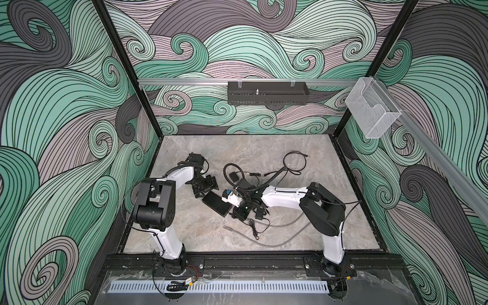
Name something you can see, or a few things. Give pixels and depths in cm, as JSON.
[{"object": "white slotted cable duct", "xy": [260, 286], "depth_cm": 70.8}]
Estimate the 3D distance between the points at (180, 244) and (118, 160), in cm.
50.4
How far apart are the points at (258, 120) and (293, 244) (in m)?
0.741
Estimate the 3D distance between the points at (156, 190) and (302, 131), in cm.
102.5
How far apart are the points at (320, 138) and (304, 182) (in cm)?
39.2
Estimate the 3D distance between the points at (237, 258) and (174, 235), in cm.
32.1
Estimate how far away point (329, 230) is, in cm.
49.7
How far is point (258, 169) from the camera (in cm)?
107.4
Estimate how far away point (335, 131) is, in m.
1.264
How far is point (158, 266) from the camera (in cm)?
73.1
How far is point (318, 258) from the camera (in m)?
0.762
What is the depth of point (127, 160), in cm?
93.5
